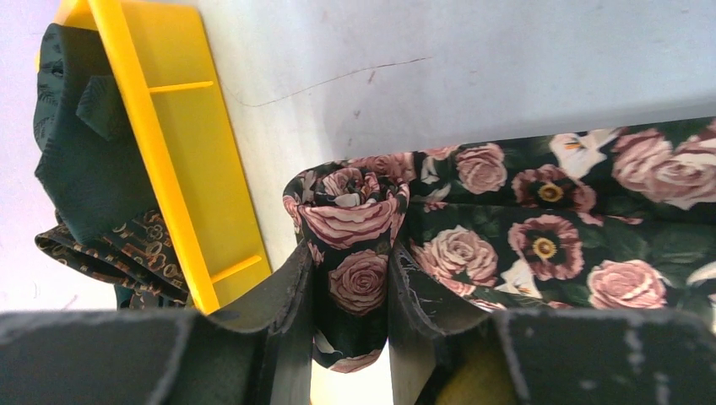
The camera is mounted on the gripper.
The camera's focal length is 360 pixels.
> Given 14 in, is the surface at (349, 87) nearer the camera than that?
yep
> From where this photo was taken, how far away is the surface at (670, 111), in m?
~0.096 m
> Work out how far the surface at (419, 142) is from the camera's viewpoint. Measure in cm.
~15.3 cm
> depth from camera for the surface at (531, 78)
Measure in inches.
~4.6 in
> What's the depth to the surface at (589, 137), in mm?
~106 mm
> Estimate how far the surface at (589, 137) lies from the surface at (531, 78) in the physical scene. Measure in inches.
~1.0 in
